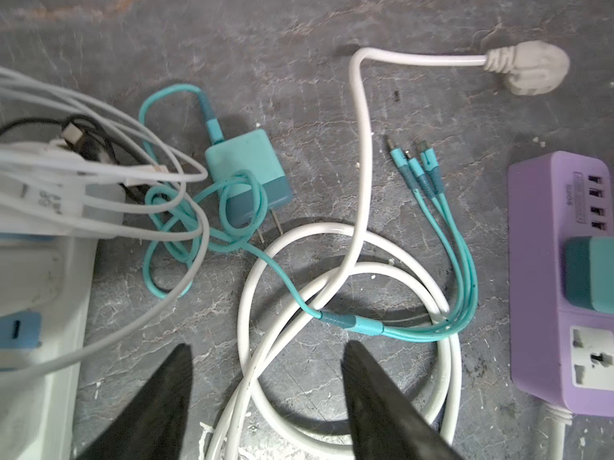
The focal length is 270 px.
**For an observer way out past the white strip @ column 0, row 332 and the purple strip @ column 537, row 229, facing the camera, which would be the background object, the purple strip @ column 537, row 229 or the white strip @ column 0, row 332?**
The white strip

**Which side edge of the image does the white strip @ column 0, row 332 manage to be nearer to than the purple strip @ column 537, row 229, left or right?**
Left

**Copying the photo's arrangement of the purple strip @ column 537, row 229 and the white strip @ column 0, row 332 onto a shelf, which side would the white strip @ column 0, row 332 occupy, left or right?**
Left

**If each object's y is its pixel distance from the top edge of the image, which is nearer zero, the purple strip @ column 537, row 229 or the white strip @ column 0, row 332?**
The purple strip

